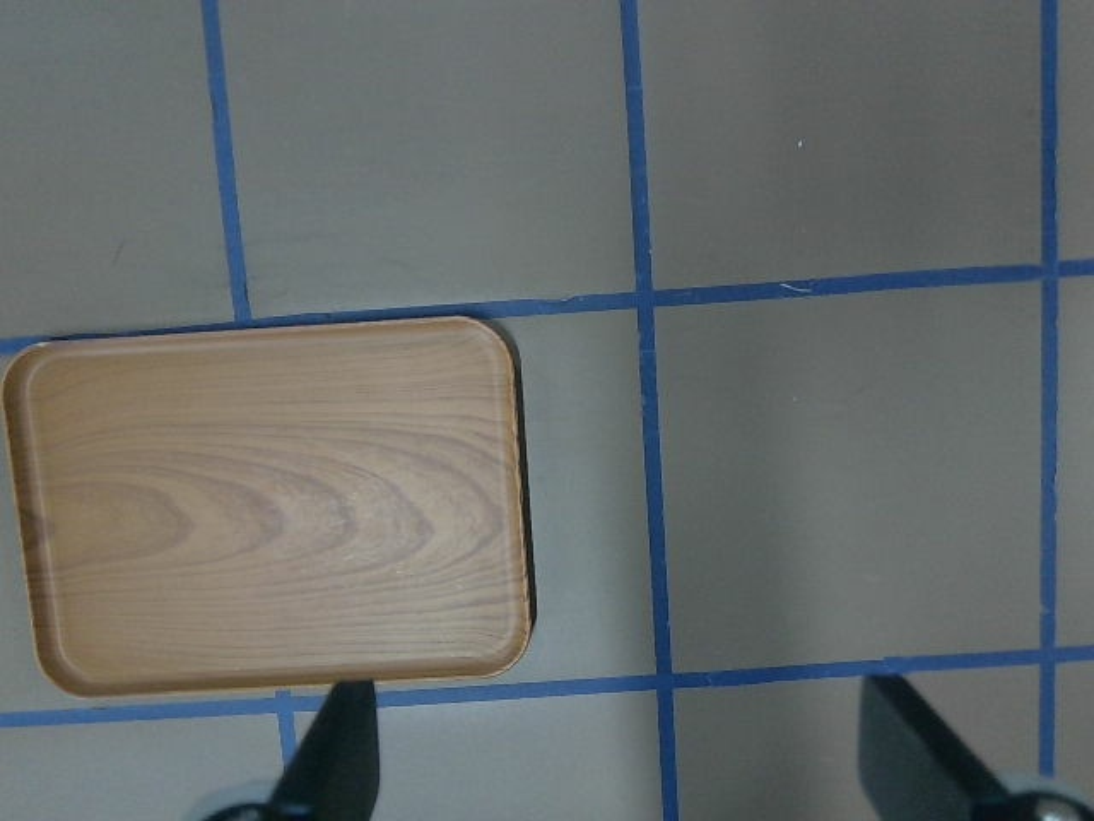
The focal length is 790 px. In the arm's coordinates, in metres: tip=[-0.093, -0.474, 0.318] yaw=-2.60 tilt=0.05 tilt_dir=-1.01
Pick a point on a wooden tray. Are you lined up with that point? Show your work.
Wooden tray: pixel (282, 505)
Where the gripper would land: (577, 473)
Error right in the picture ≈ -0.183 m
Error up in the picture ≈ -0.016 m
Picture right, in the arm's axes = (cos(yaw), sin(yaw)) = (cos(-2.60), sin(-2.60)) = (-0.857, -0.516)
Picture up, in the arm's axes = (-sin(yaw), cos(yaw)) = (0.516, -0.857)
Move = error right × picture right + error up × picture up = -0.183 × (-0.857, -0.516) + (-0.016) × (0.516, -0.857) = (0.149, 0.108) m
New position = tip + move = (-0.093, -0.474) + (0.149, 0.108) = (0.056, -0.366) m
Distance to move = √(0.149² + 0.108²) = 0.184 m
Lined up (within 0.02 m)? 0.184 ≥ 0.02, so no
